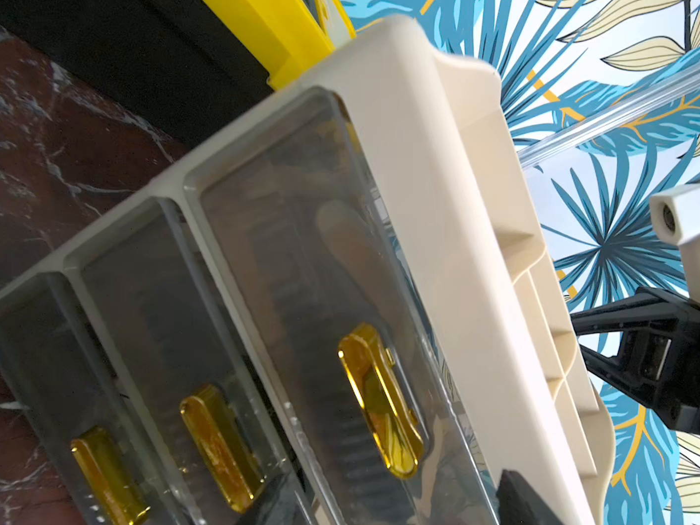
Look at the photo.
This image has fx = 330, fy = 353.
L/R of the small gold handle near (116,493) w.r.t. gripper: Left
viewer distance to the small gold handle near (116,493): 15.3 cm
